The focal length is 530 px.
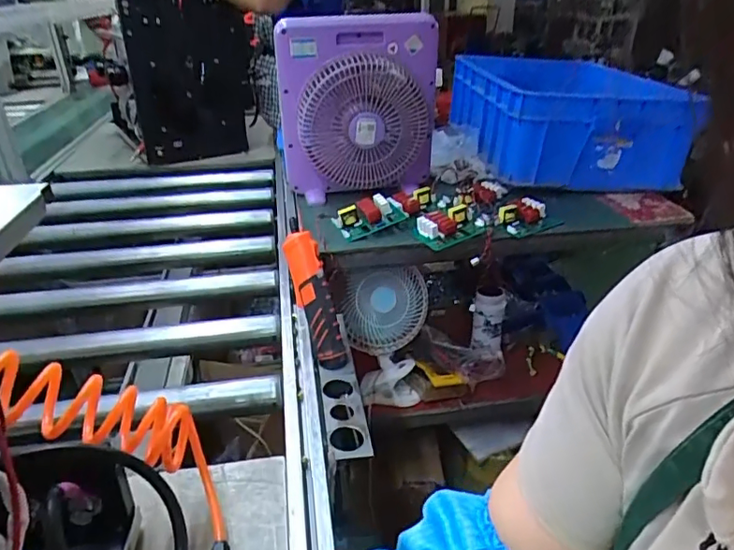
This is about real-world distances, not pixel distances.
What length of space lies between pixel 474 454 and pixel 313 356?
0.705 meters

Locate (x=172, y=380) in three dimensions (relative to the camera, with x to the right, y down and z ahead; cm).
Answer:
(-43.2, 23.4, 118.8)

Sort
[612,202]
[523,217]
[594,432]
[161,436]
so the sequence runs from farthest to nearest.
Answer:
[612,202] → [523,217] → [161,436] → [594,432]

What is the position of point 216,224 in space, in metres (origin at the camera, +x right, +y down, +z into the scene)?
(-0.323, -0.110, 1.150)

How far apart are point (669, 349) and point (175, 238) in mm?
1044

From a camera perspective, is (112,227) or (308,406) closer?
(308,406)

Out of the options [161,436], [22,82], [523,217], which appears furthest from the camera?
[22,82]

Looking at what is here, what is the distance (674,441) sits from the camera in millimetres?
218

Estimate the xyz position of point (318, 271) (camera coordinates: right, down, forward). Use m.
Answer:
(-0.066, -0.004, 0.731)

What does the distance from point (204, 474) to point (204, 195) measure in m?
0.849

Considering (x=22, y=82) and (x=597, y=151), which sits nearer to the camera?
(x=597, y=151)

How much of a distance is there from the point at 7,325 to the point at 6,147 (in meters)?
0.539

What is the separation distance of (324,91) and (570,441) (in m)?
0.838

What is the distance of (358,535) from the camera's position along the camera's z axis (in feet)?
4.128

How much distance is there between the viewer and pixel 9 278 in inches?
37.73

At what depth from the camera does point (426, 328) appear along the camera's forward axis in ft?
3.953

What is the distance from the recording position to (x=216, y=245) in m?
1.031

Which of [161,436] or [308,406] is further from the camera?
[308,406]

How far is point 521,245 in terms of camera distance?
3.294 feet

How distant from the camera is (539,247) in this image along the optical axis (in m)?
1.019

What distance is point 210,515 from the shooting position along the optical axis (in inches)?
20.09

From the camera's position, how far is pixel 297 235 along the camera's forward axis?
2.366 ft

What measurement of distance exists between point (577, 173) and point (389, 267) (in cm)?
46.0
